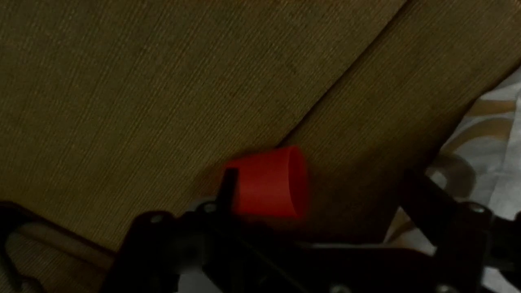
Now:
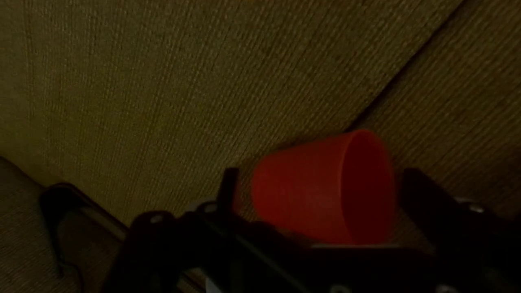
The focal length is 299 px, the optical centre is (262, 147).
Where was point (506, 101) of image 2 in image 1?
[360, 128]
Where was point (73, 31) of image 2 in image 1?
[53, 64]
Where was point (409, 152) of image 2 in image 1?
[316, 156]
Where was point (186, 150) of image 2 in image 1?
[158, 162]
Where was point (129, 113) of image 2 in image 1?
[104, 134]
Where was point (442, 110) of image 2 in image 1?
[332, 132]
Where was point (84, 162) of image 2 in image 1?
[38, 178]
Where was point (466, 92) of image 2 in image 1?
[343, 123]
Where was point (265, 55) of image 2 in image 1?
[231, 97]
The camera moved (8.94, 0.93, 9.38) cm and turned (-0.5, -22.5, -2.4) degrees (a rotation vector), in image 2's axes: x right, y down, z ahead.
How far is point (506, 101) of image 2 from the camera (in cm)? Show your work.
In image 1: (360, 128)
Lens distortion: small
Without the rotation = (360, 128) rotated by (0.5, 22.5, 2.4) degrees = (520, 128)
Shift in y = 128 − 101 = 27 px
Pixels from centre = 128 − 147 = -19 px
Depth = (focal length × move down − pixels from centre × move ahead) ÷ shift = (299 × 0.93 − (-19) × 9.38) ÷ 27 = (278.07 − (-178.22)) ÷ 27 = 456.29 ÷ 27 = 16.9 cm
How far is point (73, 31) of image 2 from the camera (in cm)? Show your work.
In image 1: (53, 64)
Lens distortion: small
Without the rotation = (53, 64) rotated by (0.5, 22.5, 2.4) degrees = (199, 70)
Shift in x = 199 − 73 = 126 px
Pixels from centre = 199 − 262 = -63 px
Depth = (focal length × move right − pixels from centre × move ahead) ÷ shift = (299 × 8.94 − (-63) × 9.38) ÷ 126 = (2673.06 − (-590.94)) ÷ 126 = 3264 ÷ 126 = 25.9 cm
